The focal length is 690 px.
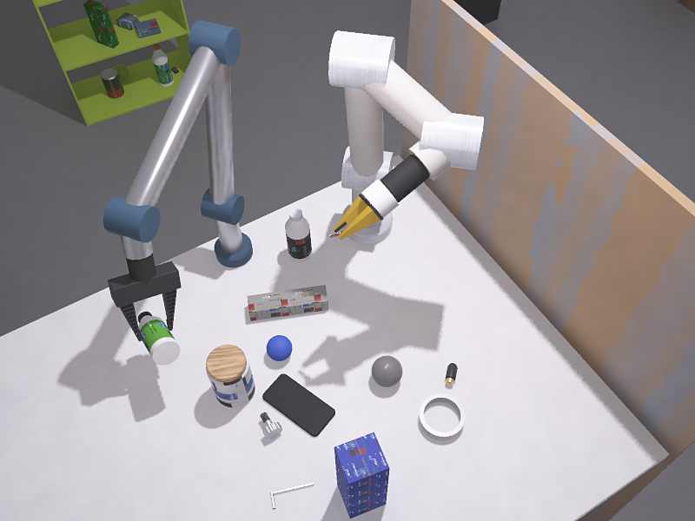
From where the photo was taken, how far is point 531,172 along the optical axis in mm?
1396

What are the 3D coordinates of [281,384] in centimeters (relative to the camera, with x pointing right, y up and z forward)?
(-14.0, -26.4, 146.9)

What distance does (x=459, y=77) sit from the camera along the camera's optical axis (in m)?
1.475

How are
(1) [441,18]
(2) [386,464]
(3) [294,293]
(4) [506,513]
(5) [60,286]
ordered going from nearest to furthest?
(2) [386,464], (4) [506,513], (1) [441,18], (3) [294,293], (5) [60,286]

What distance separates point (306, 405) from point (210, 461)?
0.221 m

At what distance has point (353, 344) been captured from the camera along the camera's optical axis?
5.025ft

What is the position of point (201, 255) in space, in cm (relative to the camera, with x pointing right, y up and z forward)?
(-35.6, 1.2, 168.1)

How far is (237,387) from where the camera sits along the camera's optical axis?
1.376m

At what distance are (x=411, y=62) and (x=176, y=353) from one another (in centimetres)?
85.7

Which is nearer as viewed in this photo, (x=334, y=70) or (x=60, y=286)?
(x=334, y=70)

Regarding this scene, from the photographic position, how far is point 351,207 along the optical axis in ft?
4.212

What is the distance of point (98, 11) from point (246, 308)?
1.660m

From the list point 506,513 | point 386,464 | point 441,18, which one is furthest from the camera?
point 441,18

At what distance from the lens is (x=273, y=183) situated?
107.44 inches

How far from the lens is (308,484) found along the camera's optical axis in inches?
53.01

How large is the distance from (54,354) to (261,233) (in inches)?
21.75

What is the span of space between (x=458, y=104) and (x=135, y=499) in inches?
41.82

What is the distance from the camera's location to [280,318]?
1574 mm

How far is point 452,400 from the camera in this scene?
142.4cm

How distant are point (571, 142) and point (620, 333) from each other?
40.4cm

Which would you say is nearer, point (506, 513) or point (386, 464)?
point (386, 464)

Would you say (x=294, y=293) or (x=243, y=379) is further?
(x=294, y=293)

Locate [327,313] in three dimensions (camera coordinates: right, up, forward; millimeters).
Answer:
(-47, -123, 1579)
